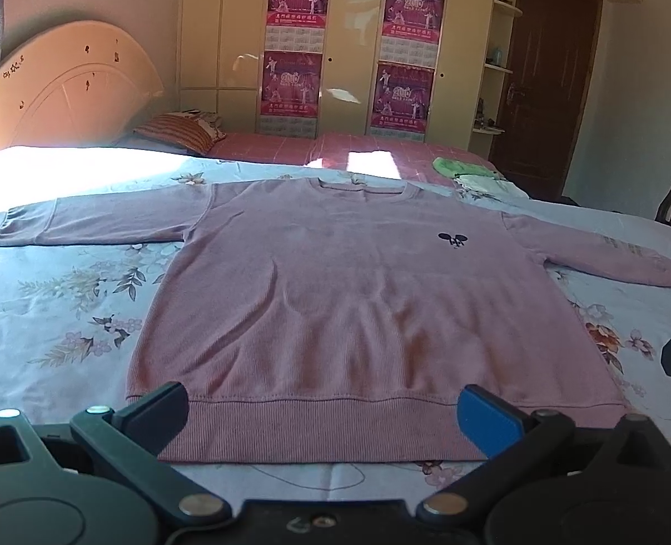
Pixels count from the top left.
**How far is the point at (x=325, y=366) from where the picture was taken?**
From where the picture was taken, the point at (x=325, y=366) is about 0.35 m away.

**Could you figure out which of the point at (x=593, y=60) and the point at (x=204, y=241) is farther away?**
Ranking the point at (x=593, y=60) and the point at (x=204, y=241) by depth, the farther comes out as the point at (x=593, y=60).

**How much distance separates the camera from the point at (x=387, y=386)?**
The point at (x=387, y=386) appears at a camera distance of 0.33 m.

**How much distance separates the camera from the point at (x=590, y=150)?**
The distance between the camera and the point at (x=590, y=150) comes out to 3.02 m.

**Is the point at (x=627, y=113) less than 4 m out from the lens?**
Yes

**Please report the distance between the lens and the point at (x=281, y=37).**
The depth at the point at (x=281, y=37) is 2.34 m.

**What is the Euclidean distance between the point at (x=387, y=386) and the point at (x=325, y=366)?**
Taking depth into account, the point at (x=387, y=386) and the point at (x=325, y=366) are 0.06 m apart.

